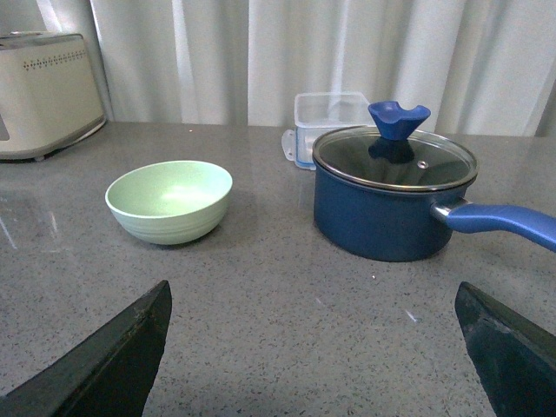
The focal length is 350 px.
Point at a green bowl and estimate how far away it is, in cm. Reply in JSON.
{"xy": [168, 203], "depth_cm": 42.8}
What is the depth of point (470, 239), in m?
0.388
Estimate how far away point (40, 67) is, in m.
0.555
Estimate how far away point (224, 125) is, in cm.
74.5
